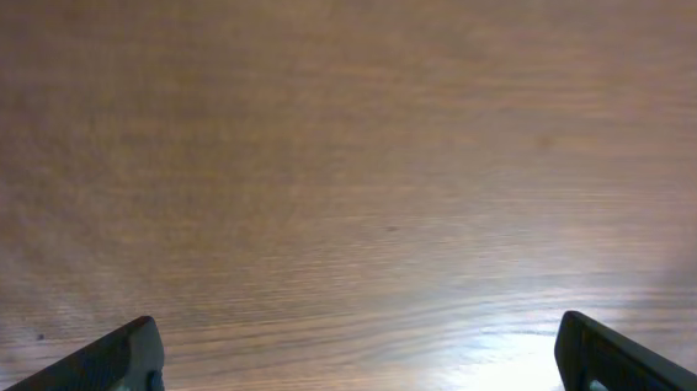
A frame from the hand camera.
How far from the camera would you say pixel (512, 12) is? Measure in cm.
25.7
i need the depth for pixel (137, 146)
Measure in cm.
22.9
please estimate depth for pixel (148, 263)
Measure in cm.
23.6
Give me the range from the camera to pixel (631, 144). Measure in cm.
28.0
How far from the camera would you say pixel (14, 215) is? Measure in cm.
22.2
